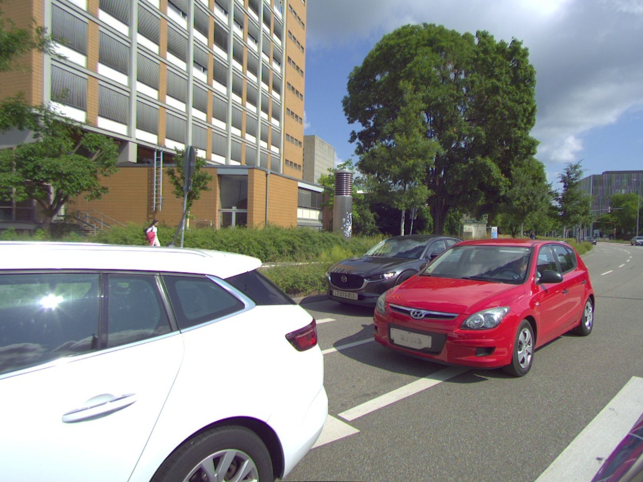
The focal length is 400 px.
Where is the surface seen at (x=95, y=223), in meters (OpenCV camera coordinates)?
(-15.30, -1.16, 26.98)

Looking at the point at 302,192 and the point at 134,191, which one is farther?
the point at 302,192

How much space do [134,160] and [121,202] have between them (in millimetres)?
5558

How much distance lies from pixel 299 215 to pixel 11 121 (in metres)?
25.8

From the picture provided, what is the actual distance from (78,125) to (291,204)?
23172mm

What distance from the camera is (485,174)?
1192 inches

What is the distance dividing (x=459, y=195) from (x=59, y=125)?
29.1 meters

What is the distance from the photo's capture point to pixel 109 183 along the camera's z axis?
26.7 m

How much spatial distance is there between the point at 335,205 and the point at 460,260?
13660mm

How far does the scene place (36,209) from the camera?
2555cm

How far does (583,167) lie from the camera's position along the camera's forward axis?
94.8 feet

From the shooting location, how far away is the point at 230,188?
2689 centimetres

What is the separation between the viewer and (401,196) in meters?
12.6

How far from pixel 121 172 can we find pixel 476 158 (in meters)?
24.5

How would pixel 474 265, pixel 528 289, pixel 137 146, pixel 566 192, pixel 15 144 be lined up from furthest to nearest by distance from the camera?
pixel 137 146 > pixel 566 192 > pixel 15 144 > pixel 474 265 > pixel 528 289

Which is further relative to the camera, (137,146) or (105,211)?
(137,146)

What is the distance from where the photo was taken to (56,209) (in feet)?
77.1

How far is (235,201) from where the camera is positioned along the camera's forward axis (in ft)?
90.4

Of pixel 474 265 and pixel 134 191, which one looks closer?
pixel 474 265

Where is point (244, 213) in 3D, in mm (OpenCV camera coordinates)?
(-5582, -1929, 28891)

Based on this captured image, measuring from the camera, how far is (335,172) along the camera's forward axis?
20.0 meters

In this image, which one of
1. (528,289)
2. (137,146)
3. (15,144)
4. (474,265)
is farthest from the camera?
(137,146)

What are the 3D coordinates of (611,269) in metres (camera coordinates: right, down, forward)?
(13.56, 1.27, 18.67)
